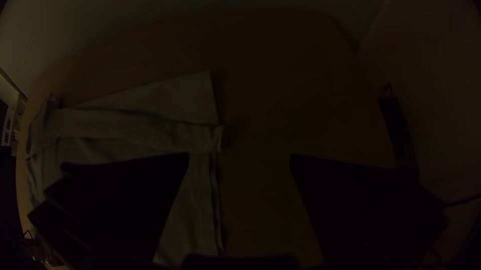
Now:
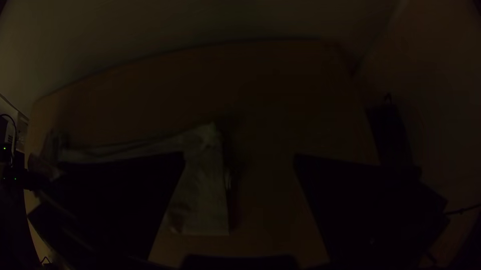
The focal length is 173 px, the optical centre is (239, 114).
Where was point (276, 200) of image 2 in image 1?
[274, 143]
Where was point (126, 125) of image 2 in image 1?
[124, 76]
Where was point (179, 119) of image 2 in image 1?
[177, 66]
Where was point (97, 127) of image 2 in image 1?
[96, 83]
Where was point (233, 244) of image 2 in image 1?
[223, 196]
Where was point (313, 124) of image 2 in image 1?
[310, 72]
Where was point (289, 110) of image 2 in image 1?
[285, 59]
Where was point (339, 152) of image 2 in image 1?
[339, 100]
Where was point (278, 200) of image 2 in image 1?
[276, 143]
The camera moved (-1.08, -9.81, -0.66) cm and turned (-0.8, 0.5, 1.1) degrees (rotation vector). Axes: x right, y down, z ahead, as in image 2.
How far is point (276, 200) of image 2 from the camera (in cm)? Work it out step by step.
In image 1: (274, 143)
Lens distortion: too large to triangulate
Depth by eye ≈ 23.9 cm
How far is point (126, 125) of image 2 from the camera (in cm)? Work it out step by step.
In image 1: (124, 76)
Lens distortion: too large to triangulate
Depth by eye ≈ 29.0 cm
